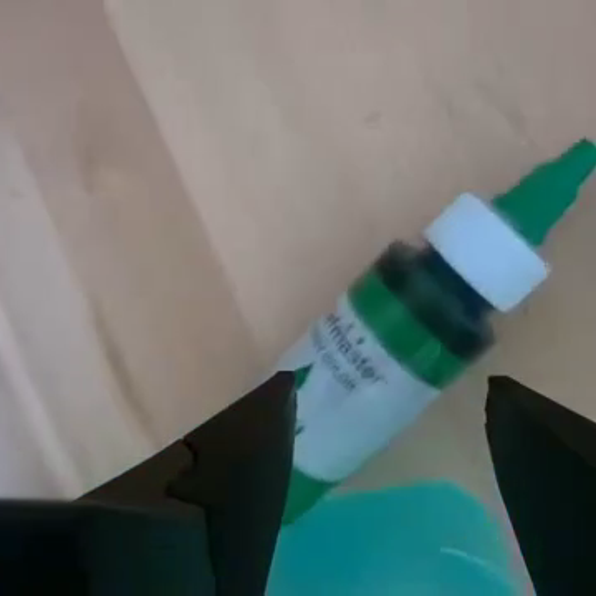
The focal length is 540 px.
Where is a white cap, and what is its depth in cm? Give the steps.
Location: (475, 240)
Endpoints: (445, 210), (529, 294)
Span in pixels = √((529 − 445)² + (294 − 210)²) = 119 px
Physical span ≈ 2.6 cm
Depth = focal length × physical span ÷ span in pixels = 540 × 2.6 ÷ 119 = 11.8 cm
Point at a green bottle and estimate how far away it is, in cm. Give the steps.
Location: (403, 336)
Endpoints: (374, 265), (470, 364)
Span in pixels = √((470 − 374)² + (364 − 265)²) = 138 px
Physical span ≈ 3.1 cm
Depth = focal length × physical span ÷ span in pixels = 540 × 3.1 ÷ 138 = 12.1 cm
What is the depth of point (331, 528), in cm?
16.2
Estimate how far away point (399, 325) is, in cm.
11.5
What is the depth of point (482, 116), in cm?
13.6
